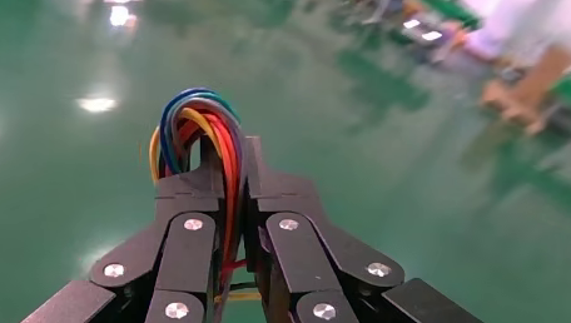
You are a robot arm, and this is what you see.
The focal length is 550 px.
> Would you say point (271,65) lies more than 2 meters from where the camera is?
Yep
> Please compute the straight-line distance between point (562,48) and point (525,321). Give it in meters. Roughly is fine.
~2.8 meters
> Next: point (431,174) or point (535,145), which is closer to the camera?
Point (431,174)
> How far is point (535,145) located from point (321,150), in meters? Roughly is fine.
~2.3 meters
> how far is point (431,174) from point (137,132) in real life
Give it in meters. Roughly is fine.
~1.9 meters
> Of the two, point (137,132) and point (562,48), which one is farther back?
Point (562,48)
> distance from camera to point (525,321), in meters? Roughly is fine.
~2.7 meters
